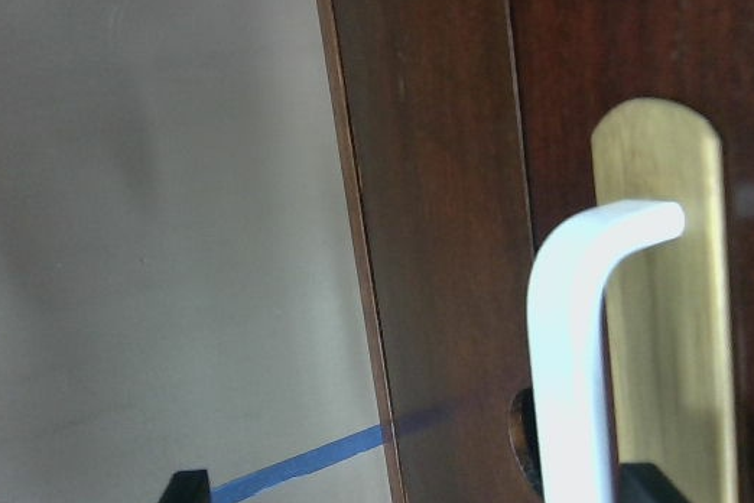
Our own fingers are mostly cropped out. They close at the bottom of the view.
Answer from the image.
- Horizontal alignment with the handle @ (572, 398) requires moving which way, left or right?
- Right
